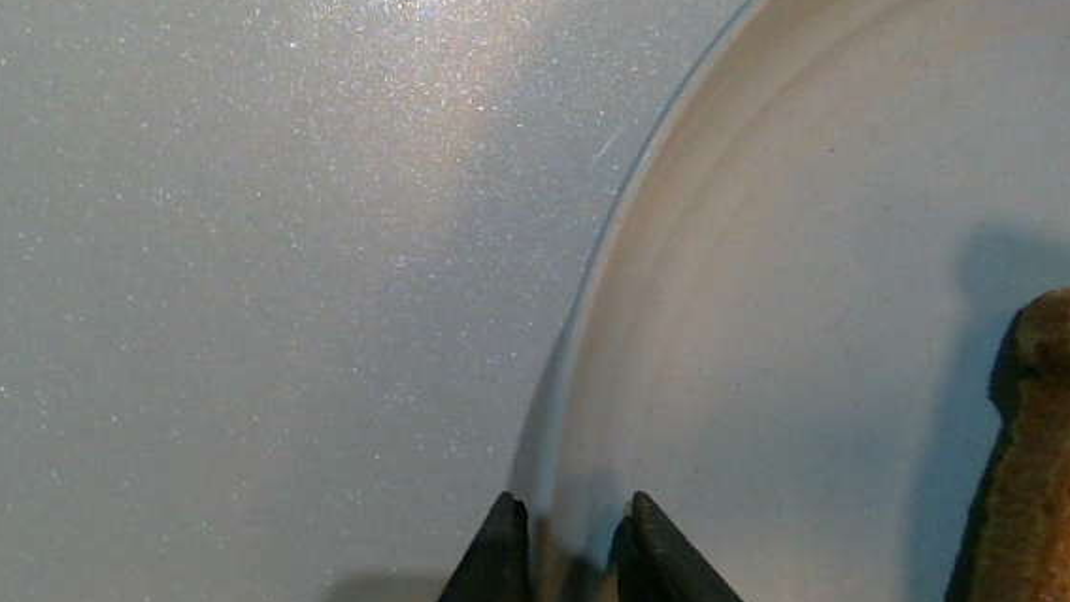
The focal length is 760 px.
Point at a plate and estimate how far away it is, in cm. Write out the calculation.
Position in the image: (872, 172)
Endpoints: (595, 256), (1000, 419)
Size in pixels = sqrt((1000 - 595)**2 + (419 - 256)**2) = 437 px
Actual size ~ 6.3 cm
Distance = focal length * actual size / size in pixels = 760 * 6.3 / 437 = 11.0 cm
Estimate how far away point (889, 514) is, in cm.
10.5
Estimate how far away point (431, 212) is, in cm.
10.2
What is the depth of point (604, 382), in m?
0.100
